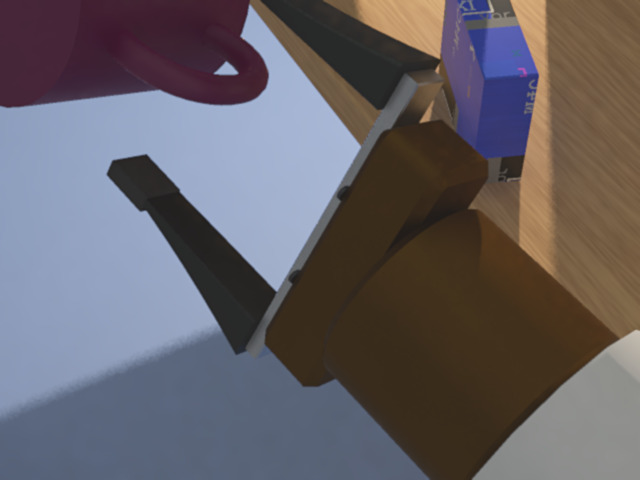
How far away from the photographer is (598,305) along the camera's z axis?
0.565 metres

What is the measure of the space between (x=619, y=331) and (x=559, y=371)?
27.7cm

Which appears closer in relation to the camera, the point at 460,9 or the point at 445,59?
the point at 460,9

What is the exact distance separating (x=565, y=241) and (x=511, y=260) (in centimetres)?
29.1

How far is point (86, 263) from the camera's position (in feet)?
4.865

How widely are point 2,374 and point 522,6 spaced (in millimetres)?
876

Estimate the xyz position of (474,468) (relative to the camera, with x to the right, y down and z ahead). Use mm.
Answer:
(40, 59, 294)

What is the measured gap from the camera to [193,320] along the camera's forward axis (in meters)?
1.419

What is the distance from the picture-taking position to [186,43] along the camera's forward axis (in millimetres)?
391

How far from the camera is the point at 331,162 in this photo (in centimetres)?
160.4

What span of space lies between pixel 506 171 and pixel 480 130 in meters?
0.037

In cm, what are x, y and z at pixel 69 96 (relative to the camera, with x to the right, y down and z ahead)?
(-8.3, -4.8, 37.9)

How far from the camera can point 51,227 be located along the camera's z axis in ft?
5.004

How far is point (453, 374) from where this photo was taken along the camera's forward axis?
0.968ft

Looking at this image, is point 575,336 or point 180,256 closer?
point 575,336

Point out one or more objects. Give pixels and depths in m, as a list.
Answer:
- box (489, 82): 0.565 m

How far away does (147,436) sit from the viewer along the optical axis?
1.308 metres

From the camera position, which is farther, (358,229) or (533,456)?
(358,229)
